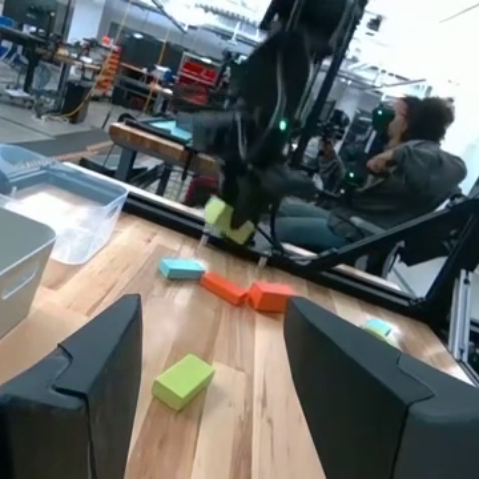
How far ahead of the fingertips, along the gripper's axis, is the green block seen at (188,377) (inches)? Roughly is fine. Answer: around 8 in
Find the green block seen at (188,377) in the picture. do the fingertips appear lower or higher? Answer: higher
